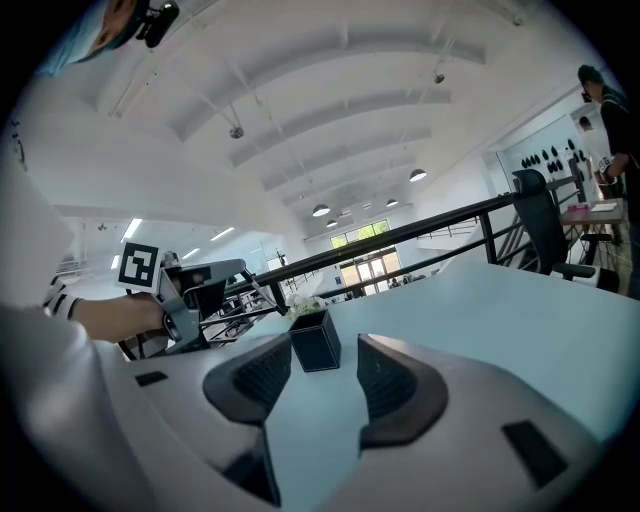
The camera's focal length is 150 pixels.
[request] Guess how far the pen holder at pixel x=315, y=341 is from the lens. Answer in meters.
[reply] 0.312 meters
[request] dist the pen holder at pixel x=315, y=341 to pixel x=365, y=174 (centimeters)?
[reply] 616.2 centimeters
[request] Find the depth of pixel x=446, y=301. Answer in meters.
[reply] 0.416 meters
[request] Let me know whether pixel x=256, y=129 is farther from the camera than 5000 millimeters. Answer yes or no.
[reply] No
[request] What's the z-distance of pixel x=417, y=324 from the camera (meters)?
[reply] 0.372 meters
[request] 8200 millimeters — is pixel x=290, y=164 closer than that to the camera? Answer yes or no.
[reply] Yes
